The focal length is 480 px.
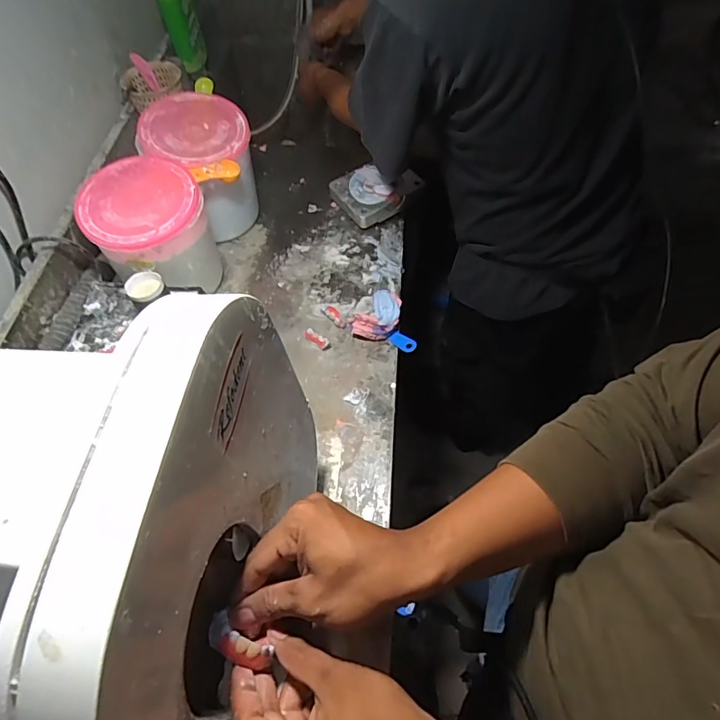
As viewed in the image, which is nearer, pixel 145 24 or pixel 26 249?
pixel 26 249

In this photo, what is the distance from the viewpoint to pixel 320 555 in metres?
0.31

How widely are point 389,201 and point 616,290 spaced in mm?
405

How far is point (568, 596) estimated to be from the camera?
0.35 metres

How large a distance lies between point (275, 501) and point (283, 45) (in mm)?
1118

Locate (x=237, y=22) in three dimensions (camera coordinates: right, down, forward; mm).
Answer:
(-285, -783, 1102)

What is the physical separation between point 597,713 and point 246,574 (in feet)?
0.80

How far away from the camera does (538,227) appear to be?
26.70 inches

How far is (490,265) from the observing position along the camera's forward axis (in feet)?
2.41

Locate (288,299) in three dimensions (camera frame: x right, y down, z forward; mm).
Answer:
(-111, -95, 740)

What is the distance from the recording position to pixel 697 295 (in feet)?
3.75

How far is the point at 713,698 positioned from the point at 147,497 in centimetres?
31.4

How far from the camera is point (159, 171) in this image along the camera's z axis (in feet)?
2.12

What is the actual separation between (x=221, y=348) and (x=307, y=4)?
0.87 meters

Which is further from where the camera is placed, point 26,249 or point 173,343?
point 26,249

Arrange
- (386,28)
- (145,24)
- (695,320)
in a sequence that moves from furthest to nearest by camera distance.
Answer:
(695,320), (145,24), (386,28)

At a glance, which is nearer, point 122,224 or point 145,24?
point 122,224

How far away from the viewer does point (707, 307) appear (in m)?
1.16

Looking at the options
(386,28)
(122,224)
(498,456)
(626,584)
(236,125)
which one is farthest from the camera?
(498,456)

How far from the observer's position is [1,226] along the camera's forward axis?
1.976ft

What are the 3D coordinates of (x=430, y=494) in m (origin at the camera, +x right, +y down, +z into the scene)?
(0.204, 0.390, 1.376)

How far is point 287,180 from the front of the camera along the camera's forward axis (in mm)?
899

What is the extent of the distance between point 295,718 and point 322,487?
29.1 cm
